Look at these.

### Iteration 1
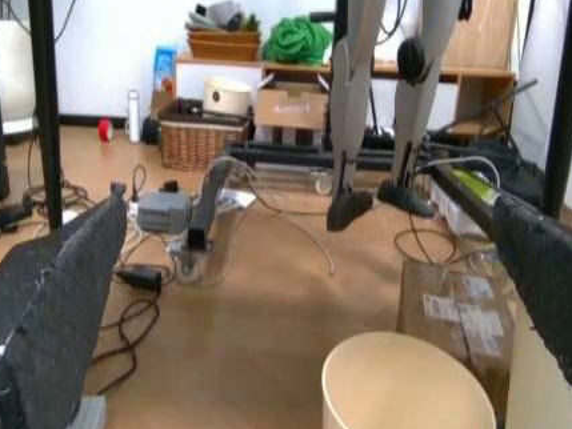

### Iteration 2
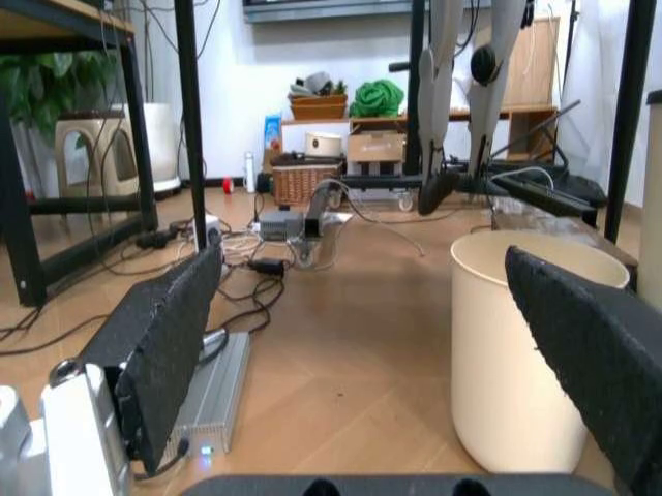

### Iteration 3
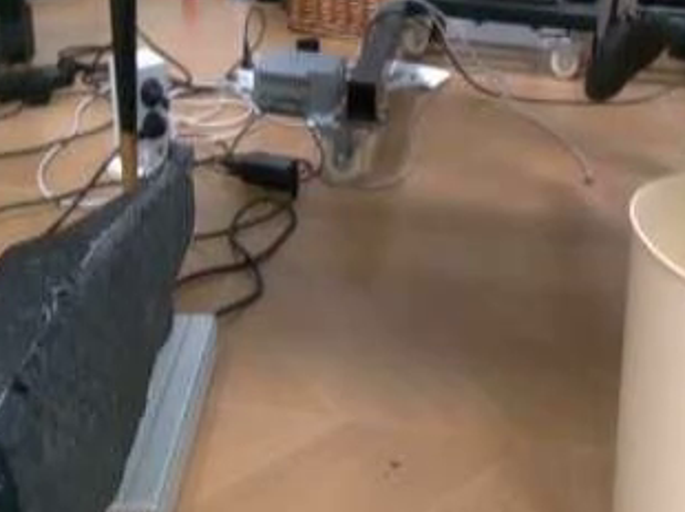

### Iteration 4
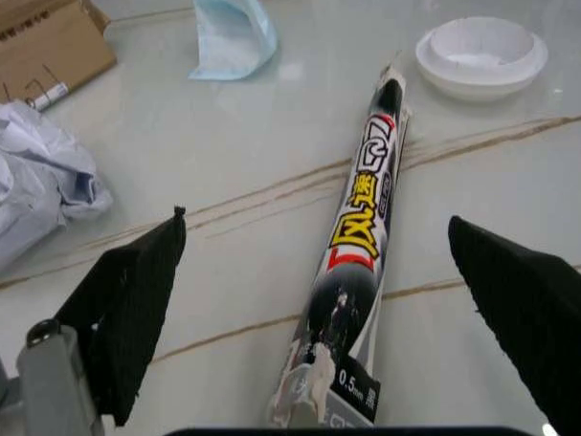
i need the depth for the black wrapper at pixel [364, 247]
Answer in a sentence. I'd say 0.15 metres.
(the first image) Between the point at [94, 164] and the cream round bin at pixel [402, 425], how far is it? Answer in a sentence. They're about 1.90 metres apart.
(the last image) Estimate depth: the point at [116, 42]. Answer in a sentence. The camera is 0.41 metres from the point at [116, 42].
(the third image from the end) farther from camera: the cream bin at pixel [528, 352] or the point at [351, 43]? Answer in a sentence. The point at [351, 43] sits farther back.
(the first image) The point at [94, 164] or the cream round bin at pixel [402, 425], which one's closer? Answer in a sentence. The cream round bin at pixel [402, 425] is closest.
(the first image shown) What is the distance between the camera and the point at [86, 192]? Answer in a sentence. The depth is 1.82 metres.
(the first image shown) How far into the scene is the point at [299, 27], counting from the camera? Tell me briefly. Roughly 2.33 metres.
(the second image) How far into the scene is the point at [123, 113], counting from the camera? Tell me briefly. Close to 2.07 metres.
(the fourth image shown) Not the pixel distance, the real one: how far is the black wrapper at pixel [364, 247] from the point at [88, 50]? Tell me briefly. About 0.37 metres apart.
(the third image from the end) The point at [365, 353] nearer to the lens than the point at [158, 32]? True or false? true
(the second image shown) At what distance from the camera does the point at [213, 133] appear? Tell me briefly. Looks like 2.68 metres.
